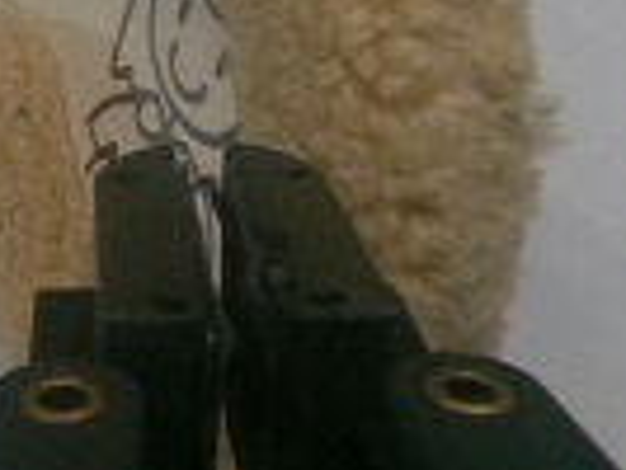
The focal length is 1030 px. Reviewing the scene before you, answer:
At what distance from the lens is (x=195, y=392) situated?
81 millimetres

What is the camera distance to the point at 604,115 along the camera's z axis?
0.908 feet

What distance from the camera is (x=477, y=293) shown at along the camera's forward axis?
0.11 metres

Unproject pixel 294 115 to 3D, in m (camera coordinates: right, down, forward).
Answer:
(-0.002, -0.012, 0.106)

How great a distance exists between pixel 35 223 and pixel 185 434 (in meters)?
0.11

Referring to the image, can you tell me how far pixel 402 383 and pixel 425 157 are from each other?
29 mm

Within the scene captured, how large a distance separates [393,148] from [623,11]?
0.23 metres

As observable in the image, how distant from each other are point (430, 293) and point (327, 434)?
0.101ft

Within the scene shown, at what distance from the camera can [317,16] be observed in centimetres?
9.6

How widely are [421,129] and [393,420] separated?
0.110ft

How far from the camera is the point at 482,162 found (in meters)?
0.10

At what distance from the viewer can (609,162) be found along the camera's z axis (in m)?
0.27

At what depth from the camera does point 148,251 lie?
8.9cm

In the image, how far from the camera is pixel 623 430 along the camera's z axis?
0.22 meters

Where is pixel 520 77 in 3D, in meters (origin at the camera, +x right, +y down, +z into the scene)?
(0.019, -0.015, 0.100)

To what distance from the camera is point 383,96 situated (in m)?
0.10

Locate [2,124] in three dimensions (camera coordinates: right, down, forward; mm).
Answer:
(-59, -21, 187)
